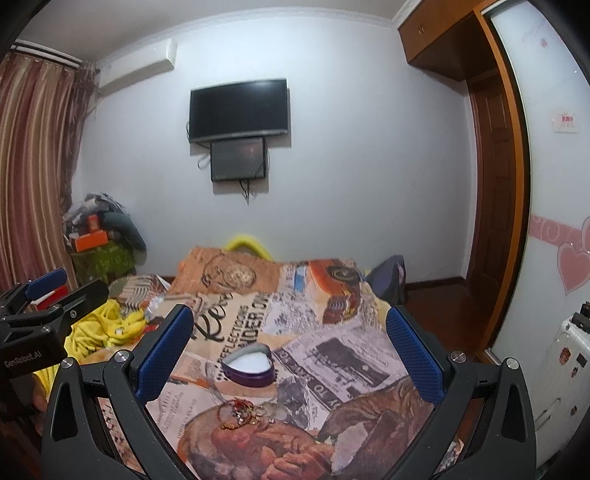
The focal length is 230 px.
spatial distance the surface at column 162, row 109 to the surface at column 137, row 215 (m): 0.92
the surface at column 184, row 112 vs the surface at column 345, row 410 depth delta (m): 1.16
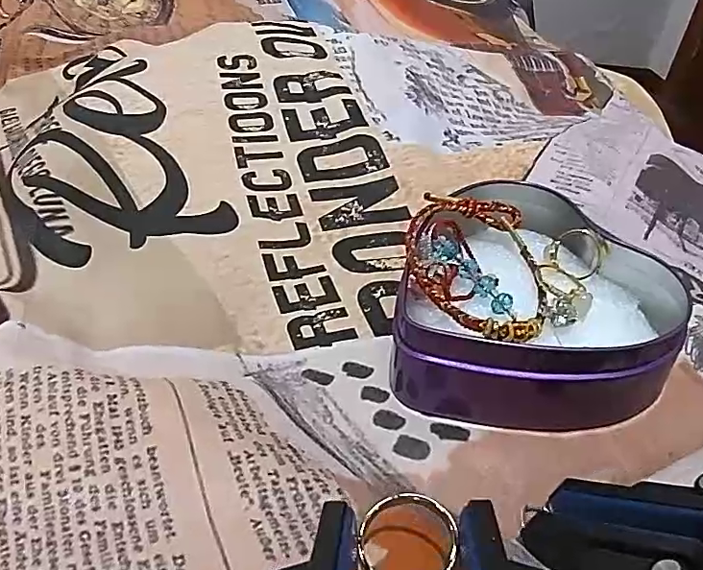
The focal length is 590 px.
spatial distance the surface at column 666, row 94 to the surface at column 400, row 243 (m): 2.22
the surface at column 400, row 243 vs the surface at column 351, row 463 depth delta (m): 0.10
